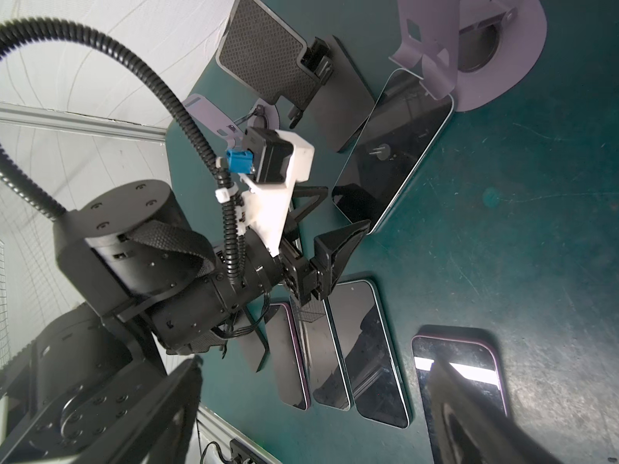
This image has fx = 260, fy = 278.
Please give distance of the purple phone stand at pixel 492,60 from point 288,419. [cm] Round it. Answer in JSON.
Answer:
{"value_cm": 50}
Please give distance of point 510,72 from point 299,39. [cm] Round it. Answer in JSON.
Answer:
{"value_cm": 17}
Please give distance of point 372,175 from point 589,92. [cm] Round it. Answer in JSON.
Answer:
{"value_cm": 16}
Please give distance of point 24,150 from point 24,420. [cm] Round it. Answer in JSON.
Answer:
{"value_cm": 70}
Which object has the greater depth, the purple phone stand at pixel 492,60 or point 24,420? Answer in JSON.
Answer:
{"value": "purple phone stand at pixel 492,60"}
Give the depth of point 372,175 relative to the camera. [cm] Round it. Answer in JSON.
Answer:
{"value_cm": 28}
